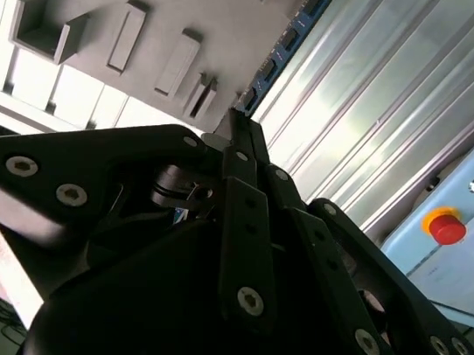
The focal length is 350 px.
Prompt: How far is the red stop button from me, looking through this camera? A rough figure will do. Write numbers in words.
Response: thirty-two centimetres

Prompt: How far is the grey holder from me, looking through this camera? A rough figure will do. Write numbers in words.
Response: twenty-six centimetres

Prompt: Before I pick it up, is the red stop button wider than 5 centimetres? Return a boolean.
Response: false

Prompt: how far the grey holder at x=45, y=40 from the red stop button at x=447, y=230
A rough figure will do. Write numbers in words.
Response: thirty-nine centimetres

